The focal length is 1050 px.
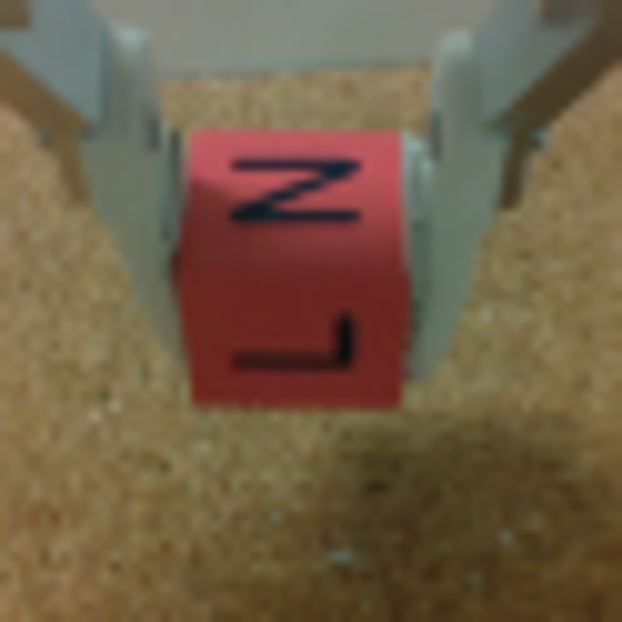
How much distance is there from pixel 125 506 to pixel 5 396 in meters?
0.050

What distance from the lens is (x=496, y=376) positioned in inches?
9.42

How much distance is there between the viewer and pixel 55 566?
211 millimetres

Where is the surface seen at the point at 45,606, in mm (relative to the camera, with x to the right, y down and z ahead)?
(-51, 57, 204)

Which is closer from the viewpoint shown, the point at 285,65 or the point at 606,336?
the point at 606,336

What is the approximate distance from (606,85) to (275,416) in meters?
0.169

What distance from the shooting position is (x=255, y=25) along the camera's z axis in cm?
36.0

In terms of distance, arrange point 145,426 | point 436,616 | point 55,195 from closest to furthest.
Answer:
point 436,616 < point 145,426 < point 55,195

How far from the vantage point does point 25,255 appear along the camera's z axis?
0.296 metres

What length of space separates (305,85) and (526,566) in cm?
20.2

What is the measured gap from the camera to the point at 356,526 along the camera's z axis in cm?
21.1

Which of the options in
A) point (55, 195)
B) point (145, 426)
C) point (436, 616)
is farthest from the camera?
point (55, 195)

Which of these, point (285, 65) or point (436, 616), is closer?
point (436, 616)

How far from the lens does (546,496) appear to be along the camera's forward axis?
0.211 metres

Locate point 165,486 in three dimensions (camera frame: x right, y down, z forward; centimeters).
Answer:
(-3.1, 3.7, 22.4)

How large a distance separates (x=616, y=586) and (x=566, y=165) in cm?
14.3

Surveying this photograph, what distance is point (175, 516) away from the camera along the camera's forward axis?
0.714 ft

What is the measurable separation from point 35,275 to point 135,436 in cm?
7.3

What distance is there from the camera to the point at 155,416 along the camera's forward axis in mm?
241

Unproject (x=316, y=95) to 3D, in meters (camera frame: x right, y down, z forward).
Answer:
(0.002, -0.071, 0.348)

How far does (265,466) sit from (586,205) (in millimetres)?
121

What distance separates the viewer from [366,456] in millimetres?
225

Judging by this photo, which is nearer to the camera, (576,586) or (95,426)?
(576,586)
